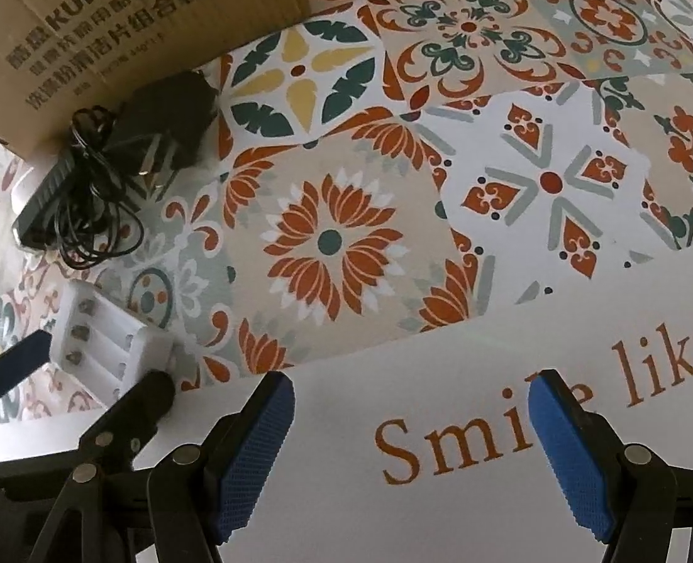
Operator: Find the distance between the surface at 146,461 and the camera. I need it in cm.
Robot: about 14.9 cm
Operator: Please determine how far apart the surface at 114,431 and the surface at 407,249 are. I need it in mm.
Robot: about 126 mm
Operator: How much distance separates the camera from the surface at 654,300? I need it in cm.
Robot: about 11.4 cm
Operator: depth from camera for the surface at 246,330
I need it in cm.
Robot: about 15.0 cm
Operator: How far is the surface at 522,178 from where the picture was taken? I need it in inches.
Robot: about 5.4 in
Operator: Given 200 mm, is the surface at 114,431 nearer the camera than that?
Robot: yes
